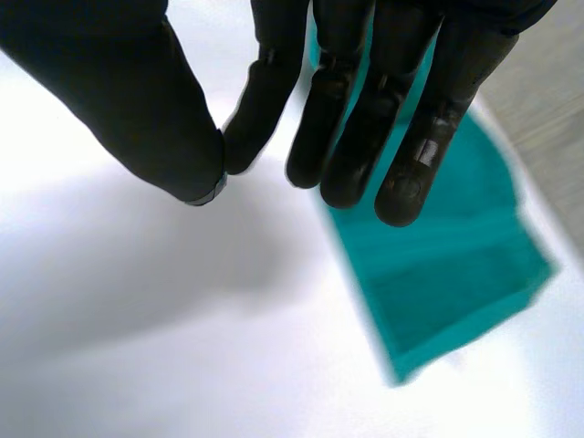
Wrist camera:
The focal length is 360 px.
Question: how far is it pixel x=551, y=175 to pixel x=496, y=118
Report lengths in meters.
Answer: 0.145

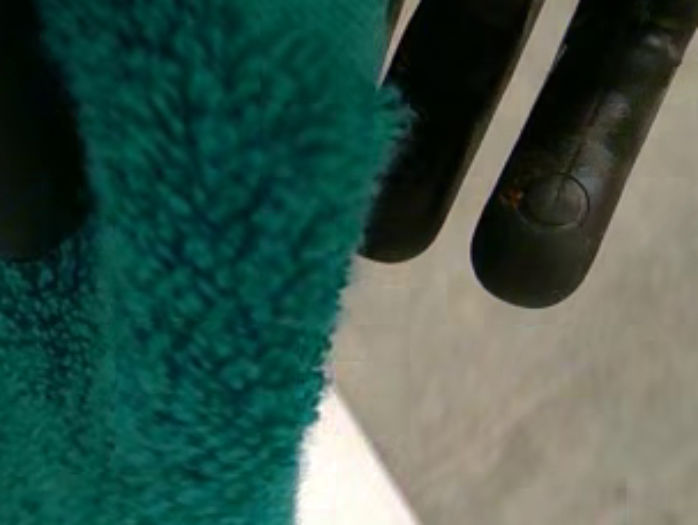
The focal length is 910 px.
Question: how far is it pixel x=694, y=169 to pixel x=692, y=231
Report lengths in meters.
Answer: 0.050

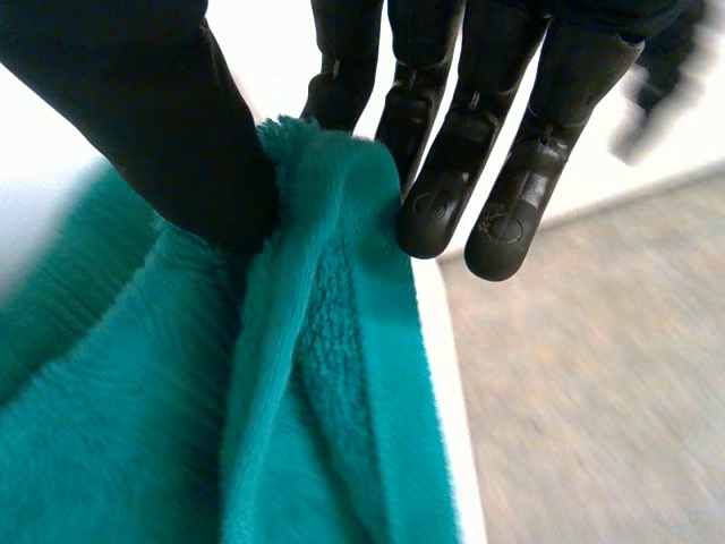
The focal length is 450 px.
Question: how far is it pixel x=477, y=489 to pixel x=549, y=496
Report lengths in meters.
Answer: 0.095

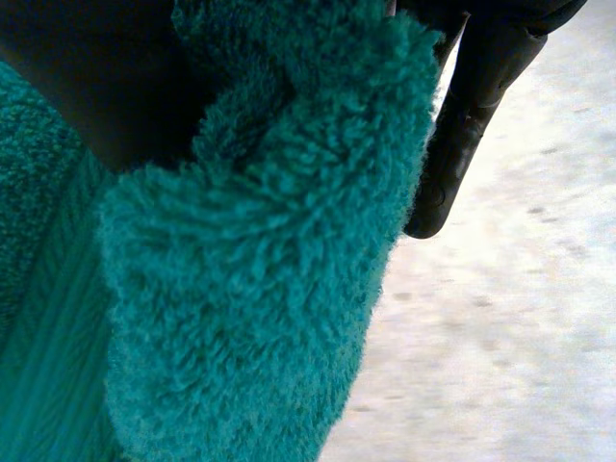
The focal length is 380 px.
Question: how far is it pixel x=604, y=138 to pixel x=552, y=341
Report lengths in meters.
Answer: 0.403

